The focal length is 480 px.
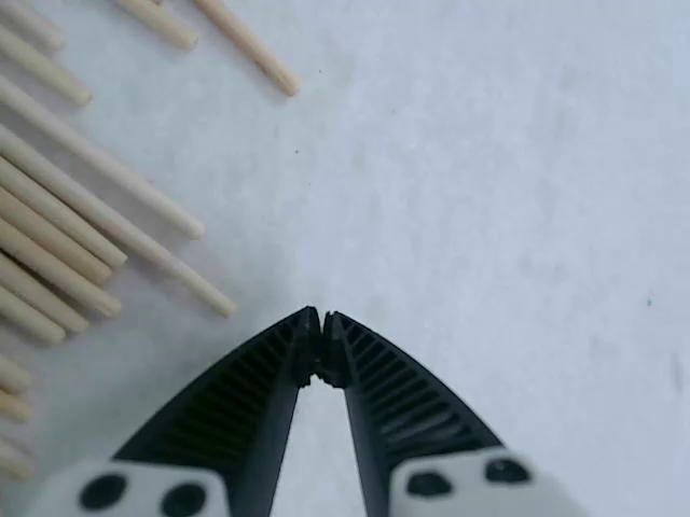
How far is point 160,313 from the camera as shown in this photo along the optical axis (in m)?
0.14

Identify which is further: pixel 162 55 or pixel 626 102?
pixel 626 102

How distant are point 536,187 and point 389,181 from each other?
0.210 ft

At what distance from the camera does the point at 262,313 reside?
0.499ft

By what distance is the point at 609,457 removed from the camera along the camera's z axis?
8.24 inches

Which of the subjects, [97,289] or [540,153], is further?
[540,153]

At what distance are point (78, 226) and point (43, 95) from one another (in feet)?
0.12

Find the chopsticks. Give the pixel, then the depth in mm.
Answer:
(102,221), 130 mm

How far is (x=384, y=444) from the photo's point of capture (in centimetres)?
8.7

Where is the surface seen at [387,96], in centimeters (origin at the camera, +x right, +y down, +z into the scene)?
(1.1, -5.6, 16.8)

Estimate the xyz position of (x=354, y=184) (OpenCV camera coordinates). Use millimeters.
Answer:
(0, -25, 164)

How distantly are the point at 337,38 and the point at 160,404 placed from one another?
12.8 cm

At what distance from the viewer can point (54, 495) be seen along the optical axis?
73 millimetres

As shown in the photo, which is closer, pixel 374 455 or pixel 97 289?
pixel 374 455

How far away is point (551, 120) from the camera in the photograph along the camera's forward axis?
0.19 m

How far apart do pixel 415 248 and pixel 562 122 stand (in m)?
0.08

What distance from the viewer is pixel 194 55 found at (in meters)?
0.14

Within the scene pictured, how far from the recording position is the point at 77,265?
0.13m
